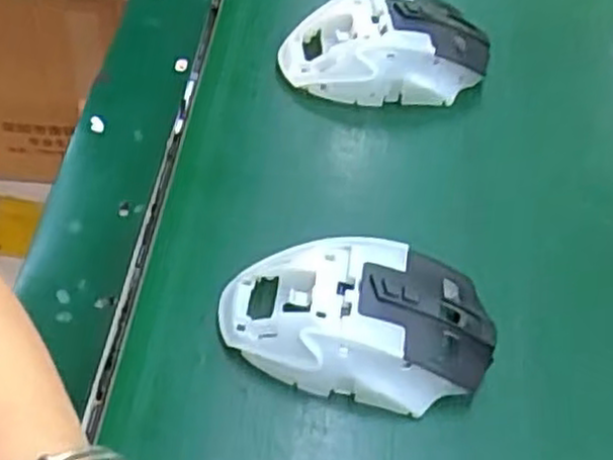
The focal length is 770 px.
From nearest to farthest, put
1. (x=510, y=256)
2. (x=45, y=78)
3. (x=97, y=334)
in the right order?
(x=97, y=334)
(x=510, y=256)
(x=45, y=78)

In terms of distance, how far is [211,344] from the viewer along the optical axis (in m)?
0.34

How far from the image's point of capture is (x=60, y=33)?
40.11 inches

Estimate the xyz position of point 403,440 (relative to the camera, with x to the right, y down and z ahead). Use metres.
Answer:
(0.040, 0.088, 0.322)

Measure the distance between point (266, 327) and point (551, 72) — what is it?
25.2 centimetres

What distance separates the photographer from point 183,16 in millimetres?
457

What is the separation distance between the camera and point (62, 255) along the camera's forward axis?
0.35 metres

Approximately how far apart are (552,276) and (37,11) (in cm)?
83.9

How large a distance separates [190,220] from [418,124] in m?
0.14

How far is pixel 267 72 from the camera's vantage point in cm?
43.9

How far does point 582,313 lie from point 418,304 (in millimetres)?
94

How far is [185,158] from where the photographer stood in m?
0.41

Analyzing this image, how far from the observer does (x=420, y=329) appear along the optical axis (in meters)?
0.32

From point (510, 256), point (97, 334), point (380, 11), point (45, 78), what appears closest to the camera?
point (97, 334)

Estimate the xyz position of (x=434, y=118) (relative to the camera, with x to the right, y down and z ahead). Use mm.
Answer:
(70, -61, 432)

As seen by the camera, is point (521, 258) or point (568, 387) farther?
point (521, 258)

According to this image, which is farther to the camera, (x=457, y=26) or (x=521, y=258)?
(x=457, y=26)

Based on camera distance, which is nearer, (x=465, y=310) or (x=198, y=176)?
(x=465, y=310)

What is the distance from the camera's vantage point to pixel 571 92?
0.46m

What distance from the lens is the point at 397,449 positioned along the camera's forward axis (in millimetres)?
319

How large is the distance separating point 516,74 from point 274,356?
0.771 ft

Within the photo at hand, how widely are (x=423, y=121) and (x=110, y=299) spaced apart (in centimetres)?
20.0

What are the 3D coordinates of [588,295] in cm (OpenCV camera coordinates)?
(13.3, 3.1, 37.3)
